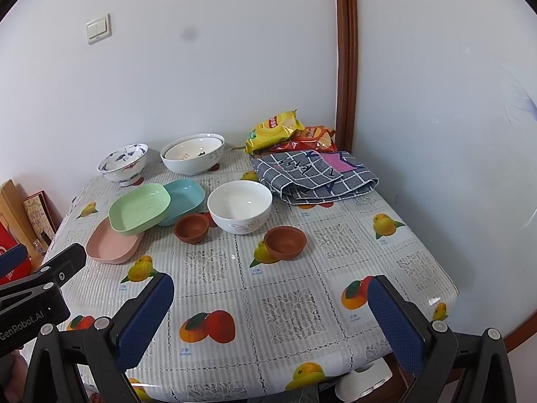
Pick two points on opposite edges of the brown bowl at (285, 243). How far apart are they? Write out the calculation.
Physical span: about 7.1 cm
Edge pixels: (264, 243), (306, 243)
Span in pixels = 306 - 264 = 42 px
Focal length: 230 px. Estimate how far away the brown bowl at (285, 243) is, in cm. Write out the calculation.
Distance from the camera = focal length * physical span / span in pixels = 230 * 7.1 / 42 = 38.9 cm
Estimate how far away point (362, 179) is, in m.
0.49
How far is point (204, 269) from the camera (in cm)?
37.2
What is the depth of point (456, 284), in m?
0.41
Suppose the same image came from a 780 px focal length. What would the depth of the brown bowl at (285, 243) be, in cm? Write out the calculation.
Distance from the camera = focal length * physical span / span in pixels = 780 * 7.1 / 42 = 131.9 cm
